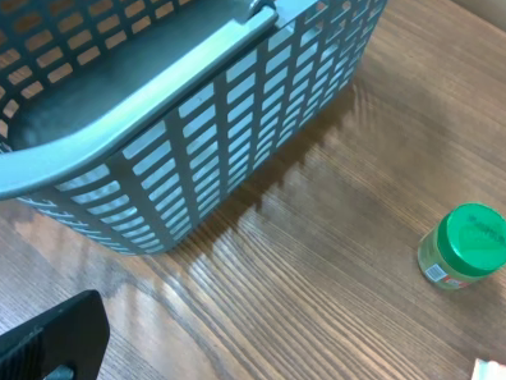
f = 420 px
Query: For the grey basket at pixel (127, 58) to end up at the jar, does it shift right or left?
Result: right
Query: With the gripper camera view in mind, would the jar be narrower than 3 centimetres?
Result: nope
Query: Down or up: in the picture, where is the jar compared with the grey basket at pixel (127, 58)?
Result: down
